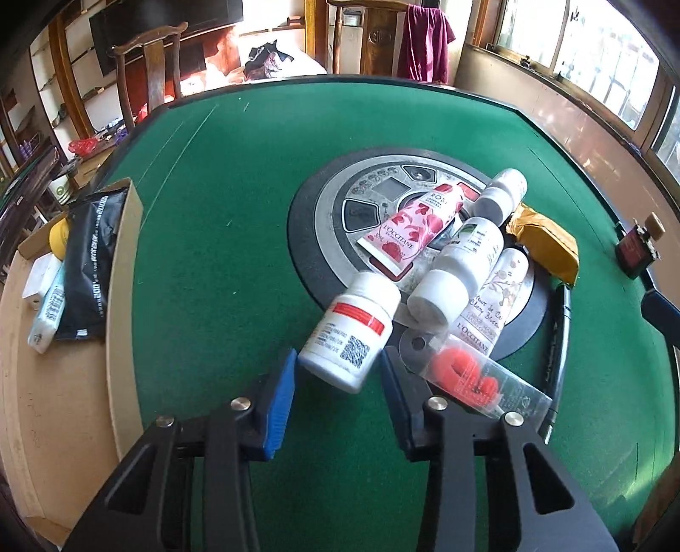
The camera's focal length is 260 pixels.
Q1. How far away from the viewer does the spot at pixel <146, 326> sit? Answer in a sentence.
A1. The spot at pixel <146, 326> sits about 14.1 cm away.

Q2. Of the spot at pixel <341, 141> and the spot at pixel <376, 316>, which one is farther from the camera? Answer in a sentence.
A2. It would be the spot at pixel <341, 141>.

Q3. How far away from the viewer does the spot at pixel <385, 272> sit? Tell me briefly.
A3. 16.4 cm from the camera.

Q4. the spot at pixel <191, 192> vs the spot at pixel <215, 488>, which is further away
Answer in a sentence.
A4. I'd go with the spot at pixel <191, 192>.

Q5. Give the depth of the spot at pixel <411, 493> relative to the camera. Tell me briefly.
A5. About 10.1 cm from the camera.

